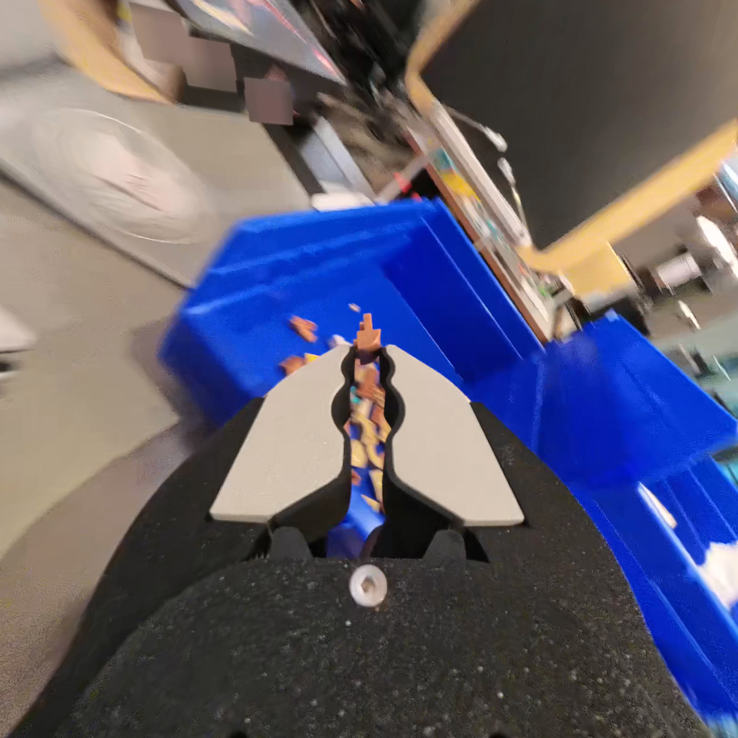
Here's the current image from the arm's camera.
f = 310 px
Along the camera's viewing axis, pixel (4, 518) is 5 in out.
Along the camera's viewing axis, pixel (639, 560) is 7 in out.
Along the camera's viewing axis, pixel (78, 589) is 6 in out.
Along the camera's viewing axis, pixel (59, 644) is 5 in out.
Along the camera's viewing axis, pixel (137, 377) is 8 in out.
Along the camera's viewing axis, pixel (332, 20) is 120 in out.
